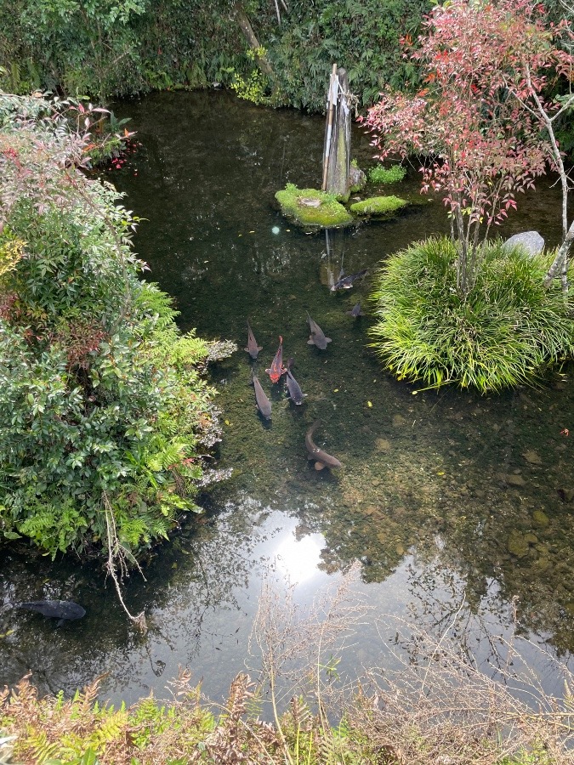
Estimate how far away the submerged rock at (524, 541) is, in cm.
491.4
